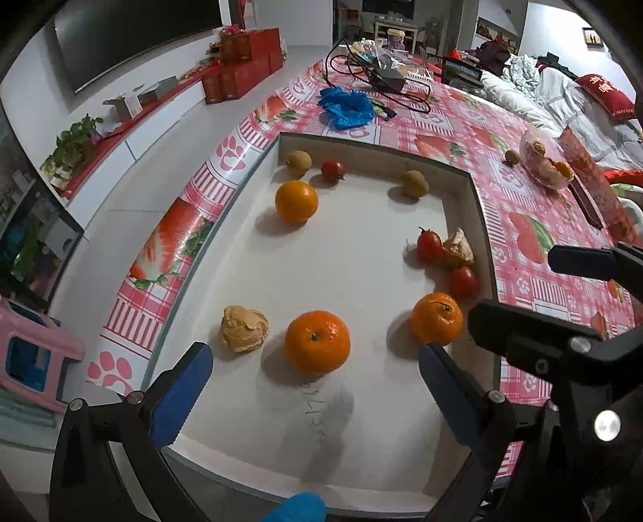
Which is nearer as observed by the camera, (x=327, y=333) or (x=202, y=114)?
(x=327, y=333)

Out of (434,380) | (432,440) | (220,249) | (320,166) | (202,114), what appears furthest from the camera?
(202,114)

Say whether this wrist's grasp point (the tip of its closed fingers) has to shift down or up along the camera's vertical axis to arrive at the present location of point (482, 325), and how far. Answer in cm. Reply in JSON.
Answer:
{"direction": "up", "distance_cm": 1.7}

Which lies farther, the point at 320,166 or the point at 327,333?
the point at 320,166

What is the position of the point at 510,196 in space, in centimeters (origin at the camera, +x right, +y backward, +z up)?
(25.9, -24.0, 10.3)

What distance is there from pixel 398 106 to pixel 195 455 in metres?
0.53

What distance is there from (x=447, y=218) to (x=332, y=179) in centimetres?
11.9

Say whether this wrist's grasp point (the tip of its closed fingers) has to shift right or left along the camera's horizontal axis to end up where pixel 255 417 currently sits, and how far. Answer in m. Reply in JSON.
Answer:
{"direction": "left", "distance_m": 0.037}

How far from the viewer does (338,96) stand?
0.32 metres

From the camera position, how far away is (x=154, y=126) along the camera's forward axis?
1148 mm

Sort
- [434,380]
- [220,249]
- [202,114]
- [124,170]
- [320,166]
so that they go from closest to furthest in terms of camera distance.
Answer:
1. [434,380]
2. [220,249]
3. [320,166]
4. [124,170]
5. [202,114]

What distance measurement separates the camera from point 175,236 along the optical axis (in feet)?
0.59

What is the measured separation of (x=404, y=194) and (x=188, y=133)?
1.69 meters

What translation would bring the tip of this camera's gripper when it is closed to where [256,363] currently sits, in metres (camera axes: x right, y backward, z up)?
(-0.038, -0.019, -0.023)

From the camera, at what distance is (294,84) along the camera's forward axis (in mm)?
335

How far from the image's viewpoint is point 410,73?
2.072ft

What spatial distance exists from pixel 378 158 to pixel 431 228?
0.09m

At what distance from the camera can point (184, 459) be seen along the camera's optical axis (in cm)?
9.4

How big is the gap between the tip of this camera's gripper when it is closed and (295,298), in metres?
0.05

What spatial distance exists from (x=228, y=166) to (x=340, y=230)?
13.8 centimetres

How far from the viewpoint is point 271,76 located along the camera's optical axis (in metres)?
1.92

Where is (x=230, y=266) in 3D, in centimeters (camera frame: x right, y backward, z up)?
(-6.7, -18.6, 0.6)

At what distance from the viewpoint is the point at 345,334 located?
133mm

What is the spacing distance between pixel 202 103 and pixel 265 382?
2.31 meters

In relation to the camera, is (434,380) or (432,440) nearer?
(434,380)

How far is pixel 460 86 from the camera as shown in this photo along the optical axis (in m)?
0.60

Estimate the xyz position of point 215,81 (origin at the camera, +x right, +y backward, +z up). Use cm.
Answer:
(-81.7, -143.8, 157.5)
